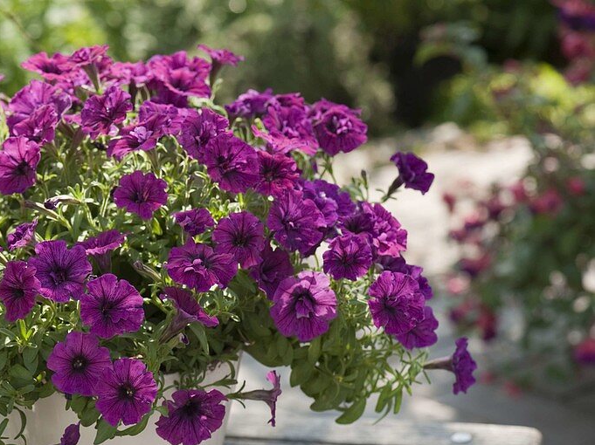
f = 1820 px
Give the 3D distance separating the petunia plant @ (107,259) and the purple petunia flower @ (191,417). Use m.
~0.13 metres
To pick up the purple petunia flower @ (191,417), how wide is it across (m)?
~0.06 metres
